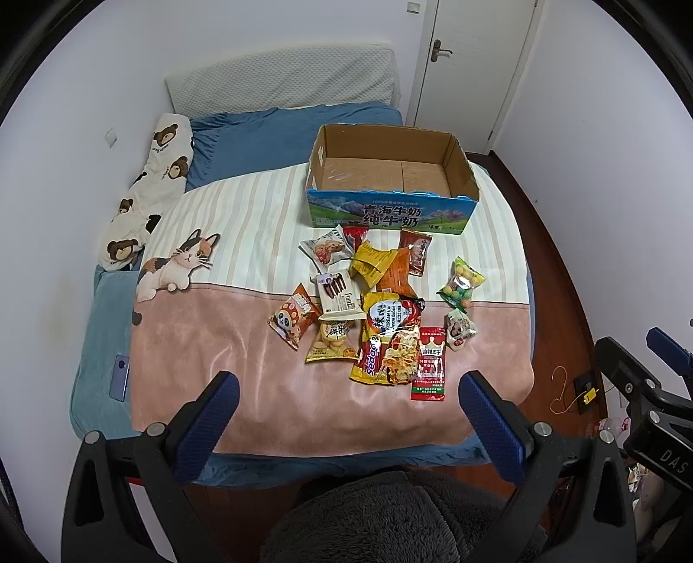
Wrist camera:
- Give a pixel on the big yellow noodle bag, and its distance along the optical axis in inches. Not visible? Then just say 'none'.
- (386, 341), 16.4 in
- what is distance of the red sachet at (429, 364) to the camera
Answer in inches. Not visible? Then just say 'none'.
- 16.2 in
- Determine the distance from point (415, 289) to the empty open cardboard milk box at (390, 211). Answer in inches. Not visible? Then just say 'none'.
- 5.7 in
